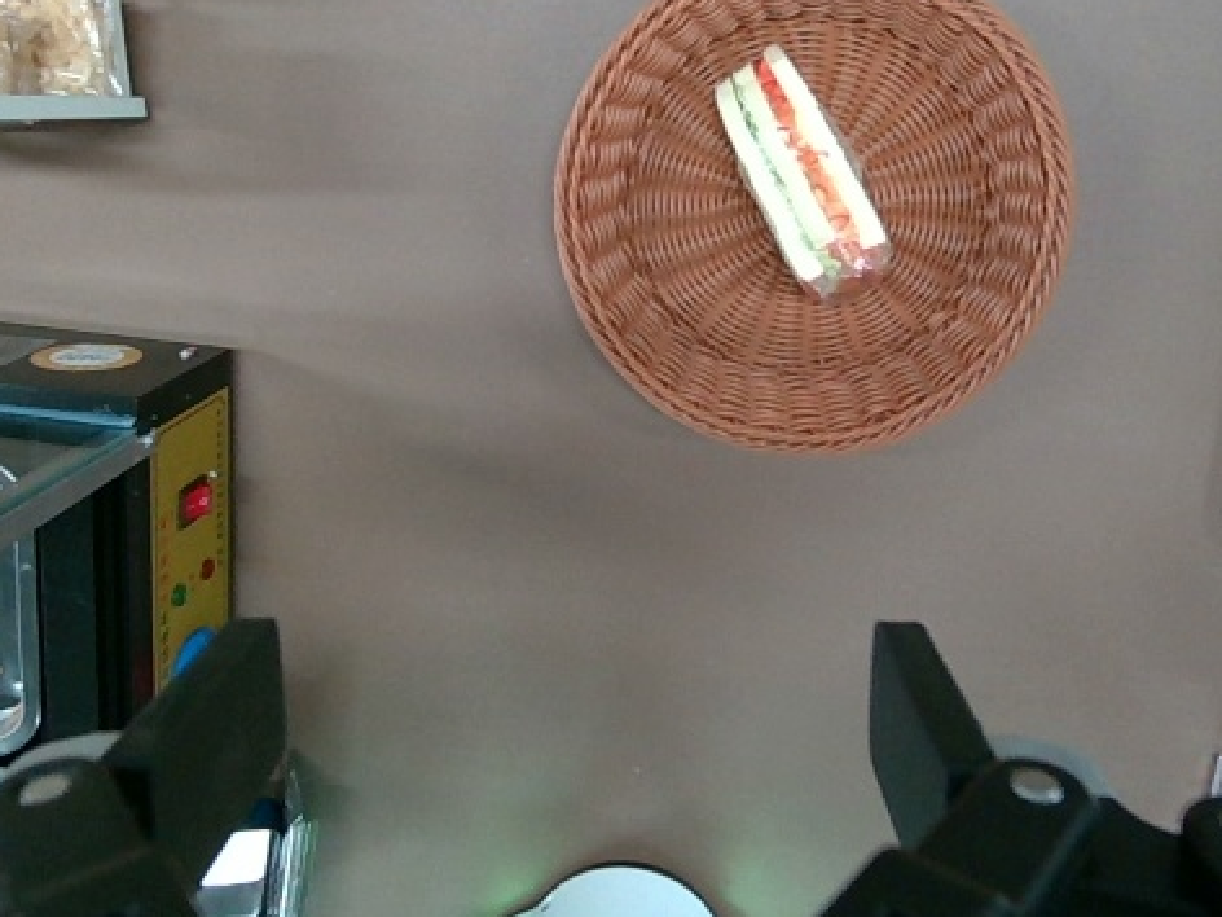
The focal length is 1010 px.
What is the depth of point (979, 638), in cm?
68.1
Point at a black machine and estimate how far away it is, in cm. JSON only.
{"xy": [6, 534], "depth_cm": 44.8}
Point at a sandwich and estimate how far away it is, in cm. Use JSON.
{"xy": [803, 172], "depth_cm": 52.7}
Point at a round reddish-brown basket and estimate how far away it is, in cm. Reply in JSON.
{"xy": [653, 275], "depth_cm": 62.9}
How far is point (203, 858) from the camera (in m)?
0.122
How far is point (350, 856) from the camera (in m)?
0.747
